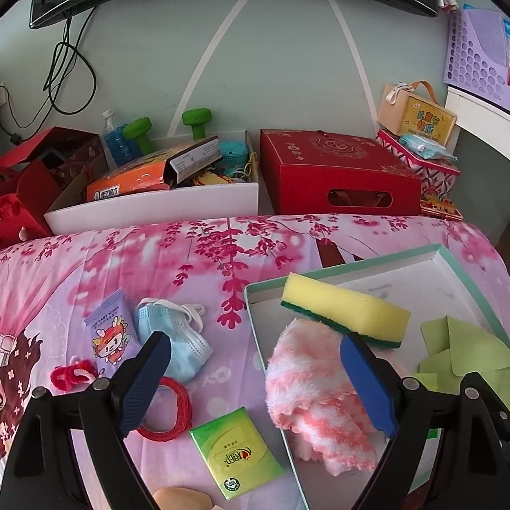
If the purple packet stays put, which way does the red box @ (x=314, y=172) go to reach it, right or left? Left.
in the frame, does the red box @ (x=314, y=172) sit left or right of the blue face mask? Right.
On screen, must the purple packet move down or up to reach the red box @ (x=314, y=172)? Up.
Does the yellow sponge have a width above 1.4 cm? Yes.
The purple packet is fixed in place; which horizontal direction should the yellow sponge be shifted to reach it? Left.
is the fluffy pink-and-white cloth @ (x=312, y=399) left or right of the purple packet in this picture? Right.
